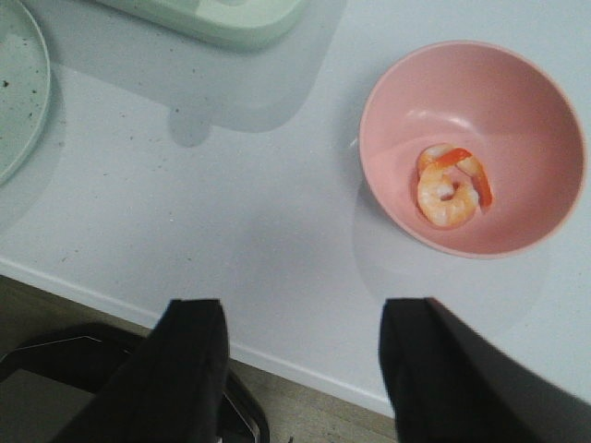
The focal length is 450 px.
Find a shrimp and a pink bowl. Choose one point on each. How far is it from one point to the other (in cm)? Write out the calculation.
Shrimp: pixel (448, 203), depth ≈ 30.1 cm
Pink bowl: pixel (473, 96), depth ≈ 30.6 cm
Difference across the image ≈ 7.4 cm
Depth difference = 30.6 - 30.1 = 0.5 cm
Total distance = √(difference across the image² + depth difference²) = √(7.4² + 0.5²) = 7.4 cm
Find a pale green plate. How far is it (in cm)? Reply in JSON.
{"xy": [25, 76], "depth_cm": 31.8}
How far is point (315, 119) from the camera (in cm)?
33.1
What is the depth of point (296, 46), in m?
0.343
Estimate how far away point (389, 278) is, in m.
0.308
